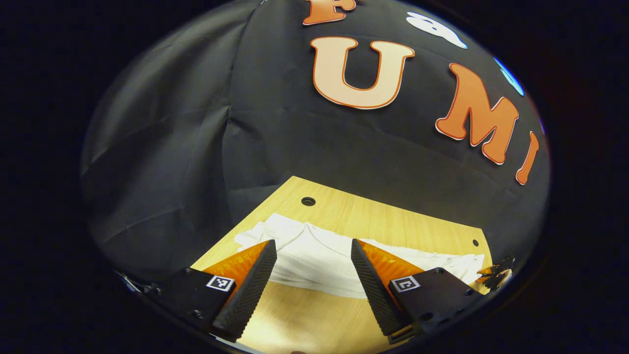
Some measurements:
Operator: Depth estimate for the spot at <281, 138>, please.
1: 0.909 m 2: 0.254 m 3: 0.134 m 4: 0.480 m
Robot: 4
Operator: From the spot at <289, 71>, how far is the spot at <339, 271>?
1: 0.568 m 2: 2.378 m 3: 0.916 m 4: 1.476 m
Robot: 1
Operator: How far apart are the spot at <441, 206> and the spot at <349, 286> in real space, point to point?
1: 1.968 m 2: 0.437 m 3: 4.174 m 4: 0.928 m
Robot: 2
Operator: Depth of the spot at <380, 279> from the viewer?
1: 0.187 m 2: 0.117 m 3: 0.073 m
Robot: 3
